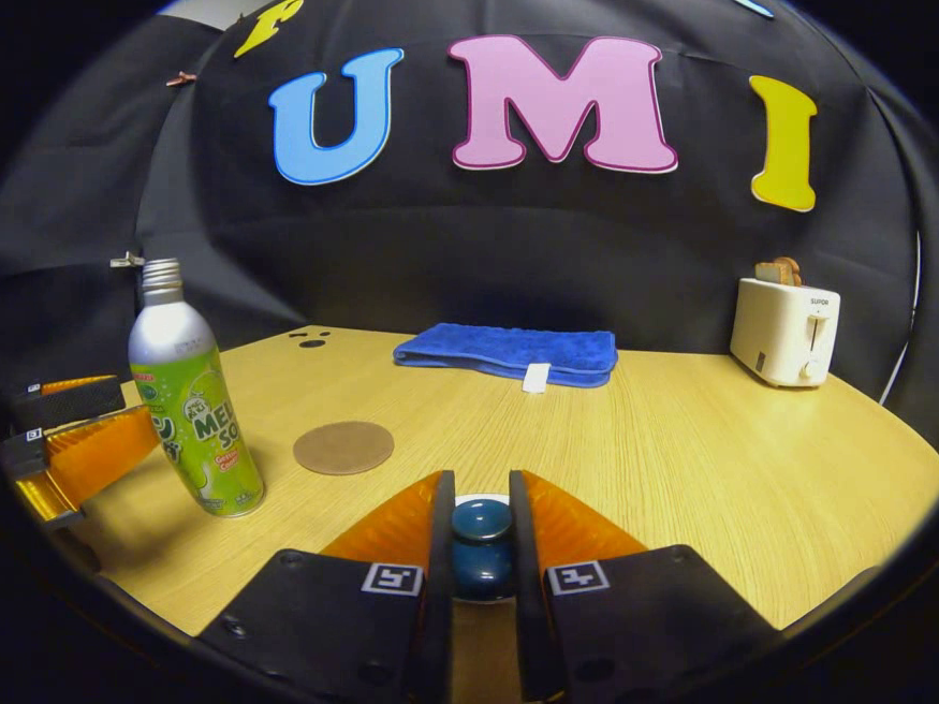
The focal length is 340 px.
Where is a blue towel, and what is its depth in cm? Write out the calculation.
Pixel: (494, 351)
Edges: (396, 348), (615, 360)
Apparent size = √((615 − 396)² + (360 − 348)²) = 219 px
Real size ≈ 37.3 cm
Distance from the camera = focal length × real size ÷ apparent size = 340 × 37.3 ÷ 219 = 57.9 cm
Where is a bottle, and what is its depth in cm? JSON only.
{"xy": [203, 460], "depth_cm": 14.6}
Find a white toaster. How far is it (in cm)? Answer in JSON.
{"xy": [765, 346], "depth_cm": 40.3}
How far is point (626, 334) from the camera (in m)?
0.620
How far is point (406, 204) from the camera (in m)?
0.599
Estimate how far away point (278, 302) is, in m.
0.785
